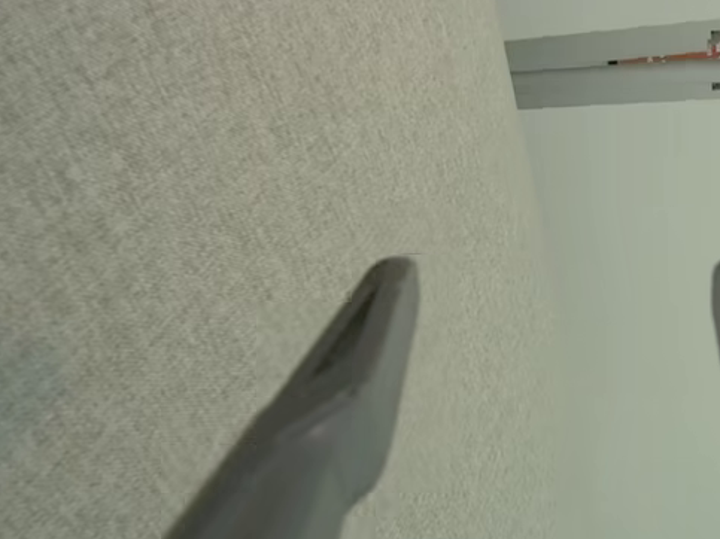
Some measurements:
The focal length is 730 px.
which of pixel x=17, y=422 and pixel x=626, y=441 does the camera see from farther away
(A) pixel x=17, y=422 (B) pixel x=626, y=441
(B)
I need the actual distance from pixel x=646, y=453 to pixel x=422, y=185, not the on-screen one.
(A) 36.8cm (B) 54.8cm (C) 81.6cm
(C)
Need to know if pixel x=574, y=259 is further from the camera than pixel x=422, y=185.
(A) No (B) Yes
(B)
